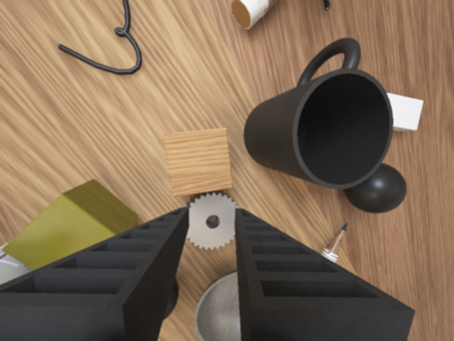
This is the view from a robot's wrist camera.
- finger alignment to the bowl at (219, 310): 0.001 m right and 0.152 m down
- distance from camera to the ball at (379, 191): 0.195 m
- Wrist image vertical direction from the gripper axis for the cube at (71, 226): Down
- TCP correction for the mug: 0.103 m right and 0.055 m up
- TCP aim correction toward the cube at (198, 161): 0.013 m left and 0.028 m up
